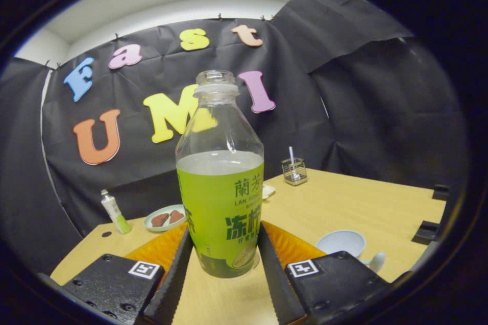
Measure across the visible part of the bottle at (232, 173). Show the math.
True size ≈ 5.6 cm
Endpoints: (177, 173), (263, 173)
Apparent size = 263 − 177 = 86 px
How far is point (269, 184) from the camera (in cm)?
72.0
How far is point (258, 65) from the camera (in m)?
0.814
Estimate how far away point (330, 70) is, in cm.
71.9
